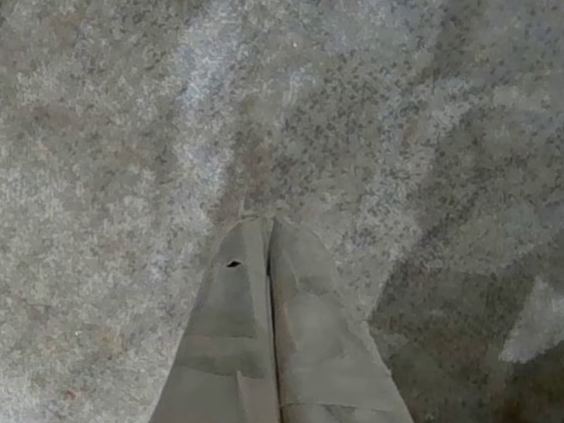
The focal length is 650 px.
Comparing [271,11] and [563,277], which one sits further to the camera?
[563,277]

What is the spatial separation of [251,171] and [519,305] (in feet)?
0.743

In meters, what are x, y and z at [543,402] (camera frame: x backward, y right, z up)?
(-0.520, 0.202, -0.151)

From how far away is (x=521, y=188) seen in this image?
0.488 meters

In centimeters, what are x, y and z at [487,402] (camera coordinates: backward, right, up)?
(-51.6, 15.9, -15.1)

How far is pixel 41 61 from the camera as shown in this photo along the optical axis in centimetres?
43.9

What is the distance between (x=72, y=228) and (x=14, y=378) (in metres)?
0.130

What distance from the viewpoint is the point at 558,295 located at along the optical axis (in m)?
0.505

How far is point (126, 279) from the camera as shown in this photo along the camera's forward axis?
469mm

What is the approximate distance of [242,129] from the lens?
1.514ft

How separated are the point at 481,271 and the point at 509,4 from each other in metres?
0.185

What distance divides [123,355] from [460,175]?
0.925 feet

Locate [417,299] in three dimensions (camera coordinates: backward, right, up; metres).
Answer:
(-0.496, 0.100, -0.068)

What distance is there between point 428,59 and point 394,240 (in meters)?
0.128

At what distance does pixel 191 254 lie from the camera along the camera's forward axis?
0.472 meters

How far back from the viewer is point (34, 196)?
453 mm

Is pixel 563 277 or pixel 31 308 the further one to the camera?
pixel 563 277

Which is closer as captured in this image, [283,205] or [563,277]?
[283,205]

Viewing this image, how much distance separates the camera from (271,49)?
0.454 metres

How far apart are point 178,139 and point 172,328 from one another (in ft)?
0.465

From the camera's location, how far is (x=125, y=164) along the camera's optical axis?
1.498ft
